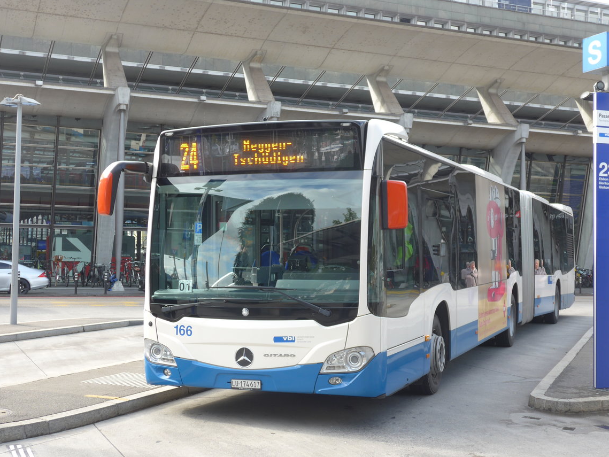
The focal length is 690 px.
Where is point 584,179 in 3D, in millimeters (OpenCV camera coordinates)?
(17670, -3069, 43320)

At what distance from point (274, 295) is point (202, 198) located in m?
1.28

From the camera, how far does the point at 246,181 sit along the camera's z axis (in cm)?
688

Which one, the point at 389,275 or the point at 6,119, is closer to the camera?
the point at 389,275

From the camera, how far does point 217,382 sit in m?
6.67

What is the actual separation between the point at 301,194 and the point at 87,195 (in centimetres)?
2844

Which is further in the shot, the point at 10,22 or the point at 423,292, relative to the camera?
the point at 10,22

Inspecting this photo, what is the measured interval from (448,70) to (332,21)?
7.29 m

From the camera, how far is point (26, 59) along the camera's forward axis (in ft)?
98.1

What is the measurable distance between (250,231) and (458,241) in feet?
12.1

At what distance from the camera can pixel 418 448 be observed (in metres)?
5.99

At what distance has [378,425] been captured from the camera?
22.5 ft

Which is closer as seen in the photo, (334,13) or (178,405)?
(178,405)

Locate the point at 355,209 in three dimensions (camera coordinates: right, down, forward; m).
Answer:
(0.48, -0.18, 6.53)

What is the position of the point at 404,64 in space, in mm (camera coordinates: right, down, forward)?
(4819, -7886, 33133)

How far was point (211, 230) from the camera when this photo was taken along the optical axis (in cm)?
681

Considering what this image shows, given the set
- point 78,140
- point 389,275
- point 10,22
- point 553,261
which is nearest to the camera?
point 389,275

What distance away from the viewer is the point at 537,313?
1560 cm

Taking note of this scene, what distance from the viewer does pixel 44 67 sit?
30.4 meters

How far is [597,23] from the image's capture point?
3563cm

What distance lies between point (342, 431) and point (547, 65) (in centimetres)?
3210

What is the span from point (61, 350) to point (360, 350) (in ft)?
24.2

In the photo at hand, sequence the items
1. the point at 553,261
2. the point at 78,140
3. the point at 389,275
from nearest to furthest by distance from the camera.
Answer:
the point at 389,275, the point at 553,261, the point at 78,140
